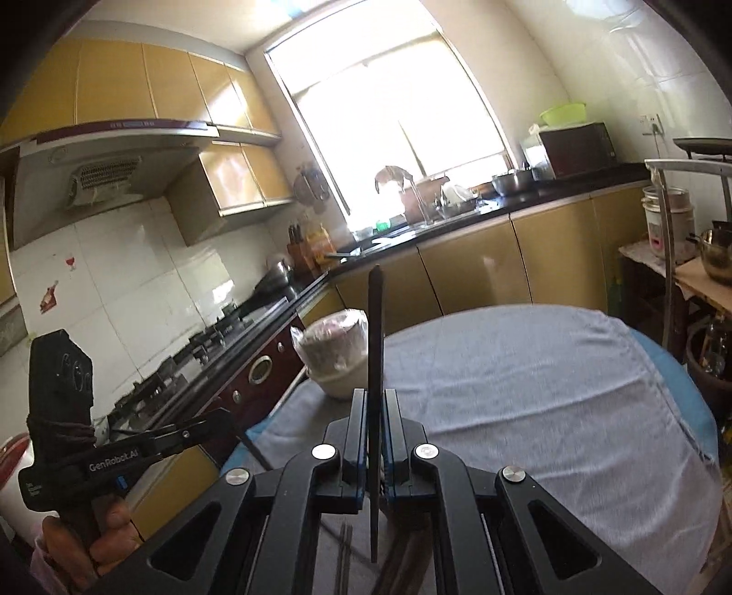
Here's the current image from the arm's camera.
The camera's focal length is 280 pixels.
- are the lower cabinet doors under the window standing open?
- No, they're shut.
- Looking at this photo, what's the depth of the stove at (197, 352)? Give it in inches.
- Roughly 28.7 in
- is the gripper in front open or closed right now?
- It looks closed, with its jaws pinched around a thin dark stick.
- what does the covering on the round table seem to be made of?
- Grey-blue cloth
